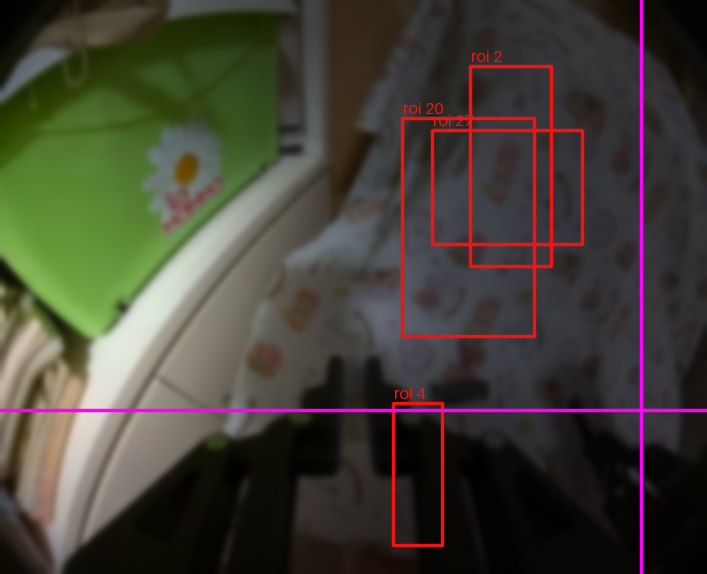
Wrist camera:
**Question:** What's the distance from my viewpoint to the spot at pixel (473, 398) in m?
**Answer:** 0.192 m

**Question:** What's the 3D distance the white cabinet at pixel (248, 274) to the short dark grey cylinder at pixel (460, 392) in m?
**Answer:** 0.284 m

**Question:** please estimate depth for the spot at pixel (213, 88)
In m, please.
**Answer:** 0.194 m

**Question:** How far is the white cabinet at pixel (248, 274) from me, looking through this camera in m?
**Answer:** 0.337 m

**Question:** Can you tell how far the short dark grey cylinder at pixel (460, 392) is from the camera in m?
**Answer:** 0.196 m

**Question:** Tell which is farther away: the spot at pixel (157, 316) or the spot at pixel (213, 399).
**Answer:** the spot at pixel (213, 399)

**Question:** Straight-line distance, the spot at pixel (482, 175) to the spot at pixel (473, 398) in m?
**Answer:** 0.167 m

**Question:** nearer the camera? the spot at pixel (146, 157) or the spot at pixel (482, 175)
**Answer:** the spot at pixel (482, 175)

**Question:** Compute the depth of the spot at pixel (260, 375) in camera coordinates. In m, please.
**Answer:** 0.206 m

